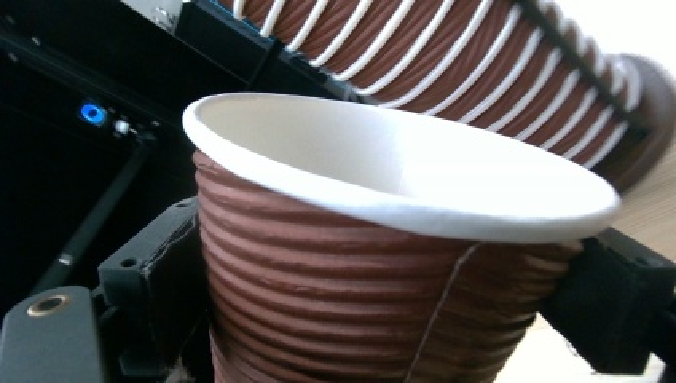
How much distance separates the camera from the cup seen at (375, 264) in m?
0.051 metres
